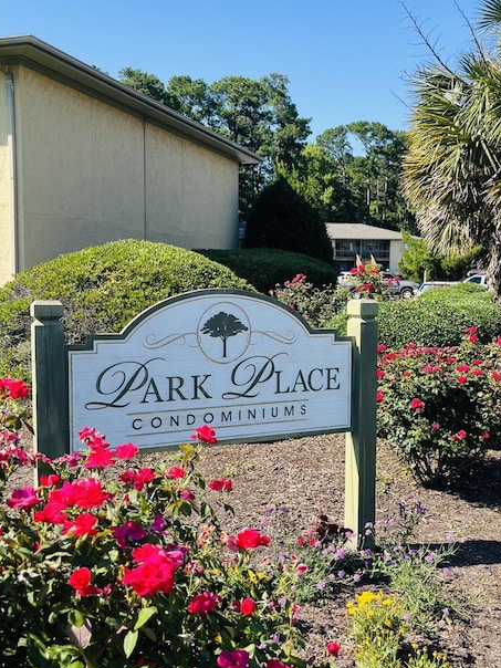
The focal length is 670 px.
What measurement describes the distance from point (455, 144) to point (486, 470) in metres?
6.82

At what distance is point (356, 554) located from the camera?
3.97m

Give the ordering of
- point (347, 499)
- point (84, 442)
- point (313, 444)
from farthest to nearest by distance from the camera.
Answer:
point (313, 444), point (347, 499), point (84, 442)

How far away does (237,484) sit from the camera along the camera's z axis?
17.8 ft

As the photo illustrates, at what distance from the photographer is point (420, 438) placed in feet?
16.8

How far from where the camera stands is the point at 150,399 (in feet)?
11.5

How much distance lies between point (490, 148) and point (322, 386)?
8.59m

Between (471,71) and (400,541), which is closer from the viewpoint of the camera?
(400,541)

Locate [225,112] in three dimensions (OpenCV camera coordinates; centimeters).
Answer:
(-208, -1839, 5625)

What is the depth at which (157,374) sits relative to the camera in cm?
352

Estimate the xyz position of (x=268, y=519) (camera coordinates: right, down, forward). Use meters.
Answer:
(0.12, 1.23, 4.44)

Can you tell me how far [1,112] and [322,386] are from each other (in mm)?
10003

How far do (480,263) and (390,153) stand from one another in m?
65.2

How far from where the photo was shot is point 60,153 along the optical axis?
12.7 m

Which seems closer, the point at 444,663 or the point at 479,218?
the point at 444,663

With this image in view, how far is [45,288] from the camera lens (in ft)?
25.0

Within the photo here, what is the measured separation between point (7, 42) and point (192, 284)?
6313mm

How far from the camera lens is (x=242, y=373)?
12.3 feet

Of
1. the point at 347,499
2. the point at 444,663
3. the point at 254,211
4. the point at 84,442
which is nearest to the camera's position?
the point at 444,663

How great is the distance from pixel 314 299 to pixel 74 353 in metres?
7.10

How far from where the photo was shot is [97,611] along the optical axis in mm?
1577

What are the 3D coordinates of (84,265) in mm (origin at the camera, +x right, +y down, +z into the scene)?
(-1818, -745, 7466)

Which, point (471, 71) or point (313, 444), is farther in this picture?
point (471, 71)
